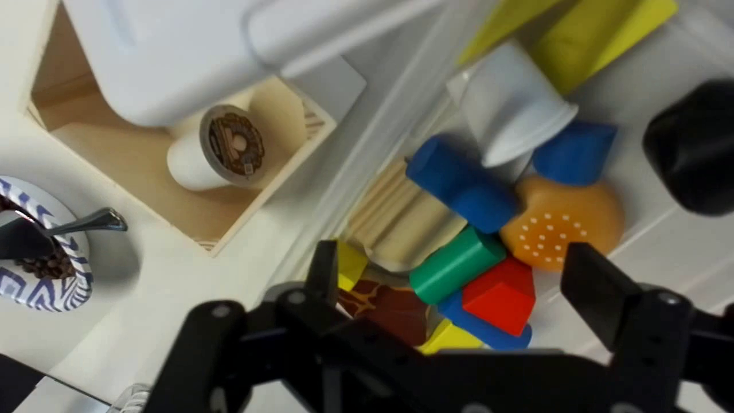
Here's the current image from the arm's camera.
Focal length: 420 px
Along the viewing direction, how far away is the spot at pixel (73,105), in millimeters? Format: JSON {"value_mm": 247}
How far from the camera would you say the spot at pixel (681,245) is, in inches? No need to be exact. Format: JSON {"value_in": 10}
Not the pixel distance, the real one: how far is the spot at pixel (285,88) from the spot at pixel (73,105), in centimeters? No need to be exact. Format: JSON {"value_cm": 12}
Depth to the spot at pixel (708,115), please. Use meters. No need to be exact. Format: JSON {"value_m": 0.18}
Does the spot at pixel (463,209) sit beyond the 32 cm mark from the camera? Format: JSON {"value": false}
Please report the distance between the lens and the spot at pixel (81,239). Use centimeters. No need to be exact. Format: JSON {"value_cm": 34}
